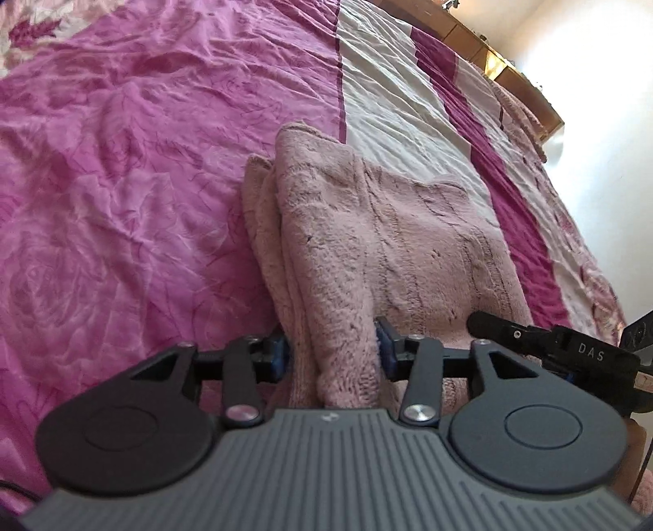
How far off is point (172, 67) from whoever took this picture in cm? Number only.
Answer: 24.7
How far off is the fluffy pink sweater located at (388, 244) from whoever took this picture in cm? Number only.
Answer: 19.8
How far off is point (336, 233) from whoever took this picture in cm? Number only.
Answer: 16.2
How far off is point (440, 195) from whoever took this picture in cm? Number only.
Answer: 29.1
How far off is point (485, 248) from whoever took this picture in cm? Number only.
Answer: 23.0
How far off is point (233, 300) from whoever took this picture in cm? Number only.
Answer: 17.0
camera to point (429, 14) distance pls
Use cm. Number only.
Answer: 175.0
